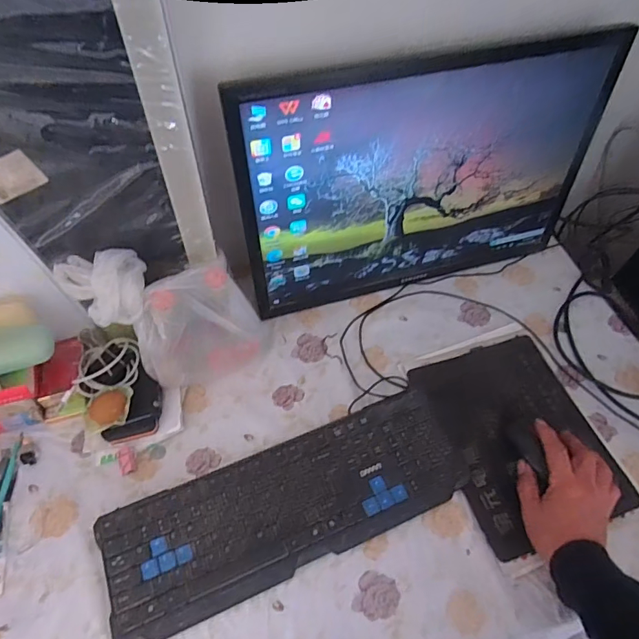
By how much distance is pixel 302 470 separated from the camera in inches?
21.87

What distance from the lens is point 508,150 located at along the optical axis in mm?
623

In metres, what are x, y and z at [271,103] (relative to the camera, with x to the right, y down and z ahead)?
(-0.051, -0.229, 0.482)

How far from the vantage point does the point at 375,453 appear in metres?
0.573

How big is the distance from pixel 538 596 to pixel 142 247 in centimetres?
62.9

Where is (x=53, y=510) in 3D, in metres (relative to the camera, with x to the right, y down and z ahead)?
(-0.320, 0.230, 0.537)

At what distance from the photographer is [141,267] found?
549 mm

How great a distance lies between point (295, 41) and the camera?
743 mm

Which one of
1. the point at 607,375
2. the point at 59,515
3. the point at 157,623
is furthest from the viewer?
the point at 607,375

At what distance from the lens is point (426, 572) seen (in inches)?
20.46

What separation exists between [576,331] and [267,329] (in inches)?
18.92

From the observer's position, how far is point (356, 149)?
553 mm

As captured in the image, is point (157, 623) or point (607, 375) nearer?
point (157, 623)

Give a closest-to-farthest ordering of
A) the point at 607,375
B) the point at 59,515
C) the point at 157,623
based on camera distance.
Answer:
the point at 157,623
the point at 59,515
the point at 607,375

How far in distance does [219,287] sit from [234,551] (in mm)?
307

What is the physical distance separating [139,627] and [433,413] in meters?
0.419

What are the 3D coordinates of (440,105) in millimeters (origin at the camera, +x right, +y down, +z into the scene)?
(145, -256, 547)

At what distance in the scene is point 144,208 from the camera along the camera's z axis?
1.733 ft

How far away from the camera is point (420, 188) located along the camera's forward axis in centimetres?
62.3

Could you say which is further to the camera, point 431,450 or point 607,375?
point 607,375

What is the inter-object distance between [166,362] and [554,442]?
0.492 metres

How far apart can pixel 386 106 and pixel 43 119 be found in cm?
35.7

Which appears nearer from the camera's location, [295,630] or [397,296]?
[295,630]
